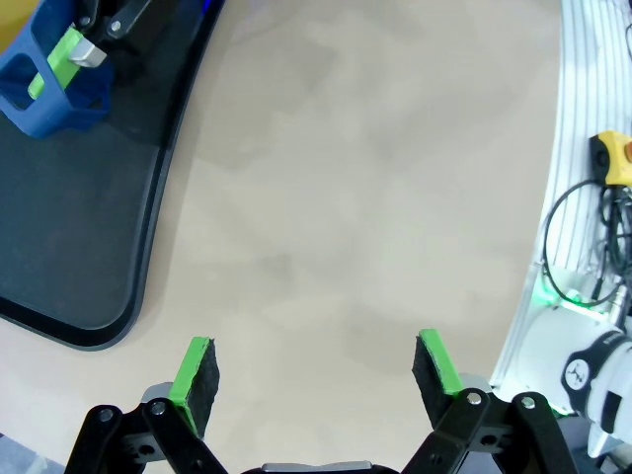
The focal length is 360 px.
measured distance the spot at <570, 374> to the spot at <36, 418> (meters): 0.600
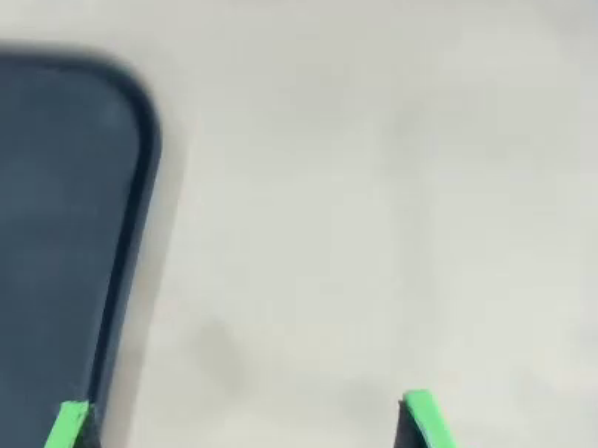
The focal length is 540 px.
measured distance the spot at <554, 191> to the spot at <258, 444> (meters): 0.230
